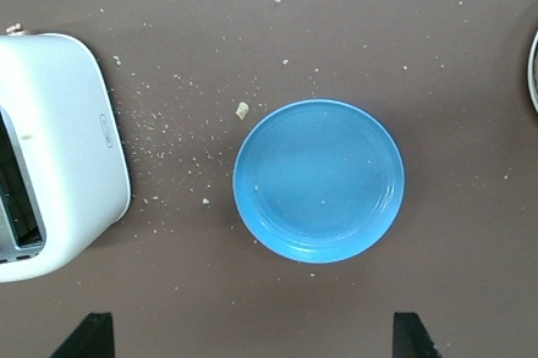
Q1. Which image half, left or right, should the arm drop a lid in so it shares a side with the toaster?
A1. left

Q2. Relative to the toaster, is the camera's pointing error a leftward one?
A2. no

